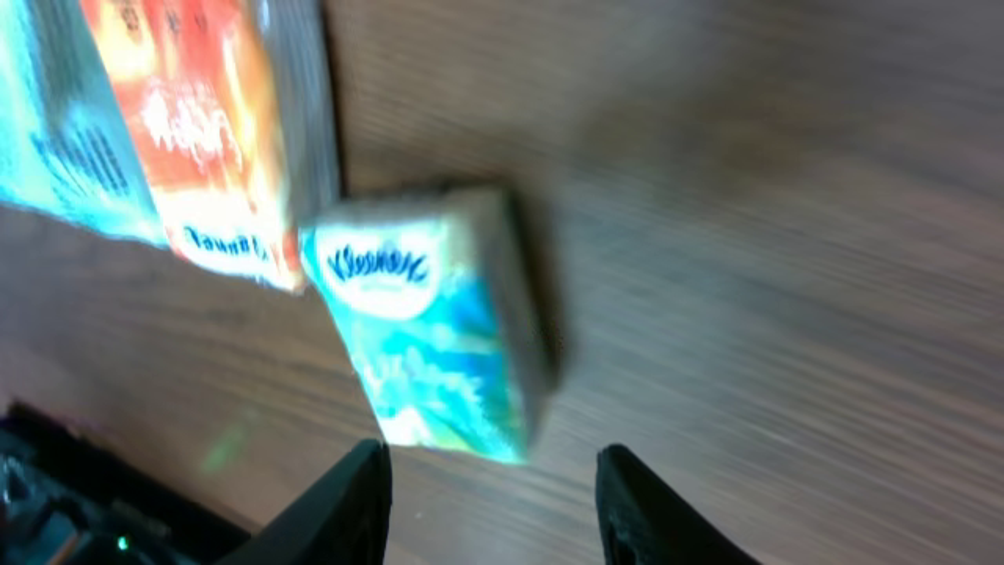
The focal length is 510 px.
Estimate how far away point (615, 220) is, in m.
0.12
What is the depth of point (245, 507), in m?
0.31
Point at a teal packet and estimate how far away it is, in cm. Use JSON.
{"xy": [413, 261], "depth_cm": 11.3}
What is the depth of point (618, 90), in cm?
10.7
